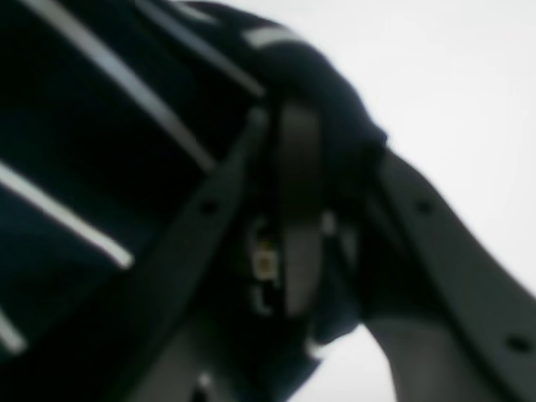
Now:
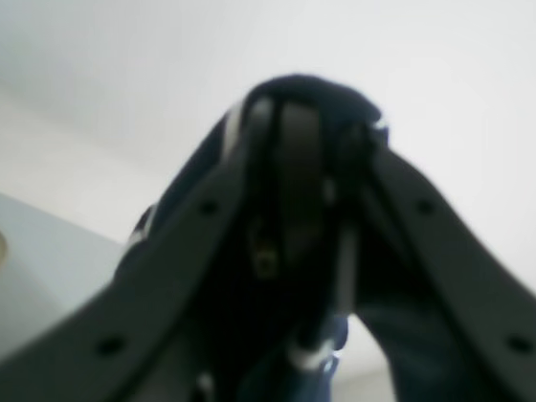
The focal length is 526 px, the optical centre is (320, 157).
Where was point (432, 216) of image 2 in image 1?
on the gripper
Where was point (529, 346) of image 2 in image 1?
on the gripper
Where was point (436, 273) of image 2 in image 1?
on the gripper
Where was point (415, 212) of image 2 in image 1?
on the gripper
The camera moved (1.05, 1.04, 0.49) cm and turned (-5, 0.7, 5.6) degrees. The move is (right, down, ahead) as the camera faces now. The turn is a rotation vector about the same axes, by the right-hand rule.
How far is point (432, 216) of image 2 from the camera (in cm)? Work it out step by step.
Match in image 1: it moves with the camera, so can't triangulate
Estimated depth ≈ 8.4 cm
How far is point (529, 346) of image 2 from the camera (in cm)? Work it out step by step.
Match in image 1: it moves with the camera, so can't triangulate
Estimated depth ≈ 6.0 cm
